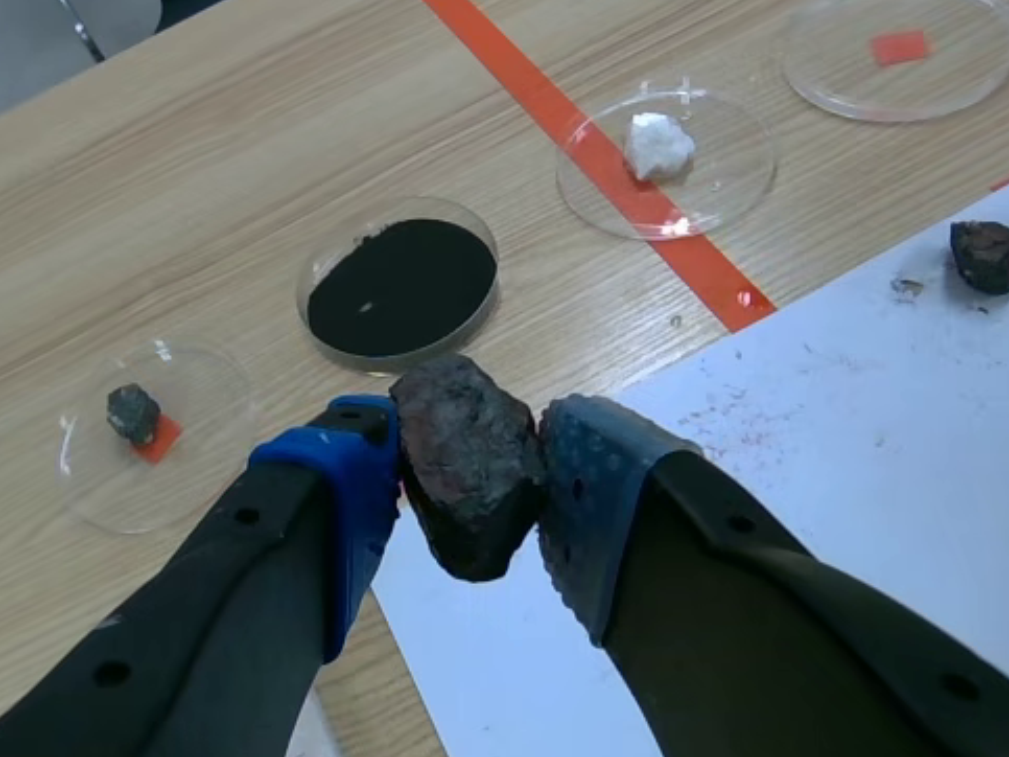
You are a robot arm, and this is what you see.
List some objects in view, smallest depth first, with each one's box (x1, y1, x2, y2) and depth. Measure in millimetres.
- white rock: [625, 113, 696, 180], 349 mm
- clear petri dish: [558, 88, 777, 240], 349 mm
- orange tape strip: [130, 412, 182, 466], 351 mm
- petri dish with black powder: [297, 199, 499, 372], 357 mm
- clear petri dish: [58, 341, 255, 533], 358 mm
- orange tape strip: [871, 29, 932, 67], 363 mm

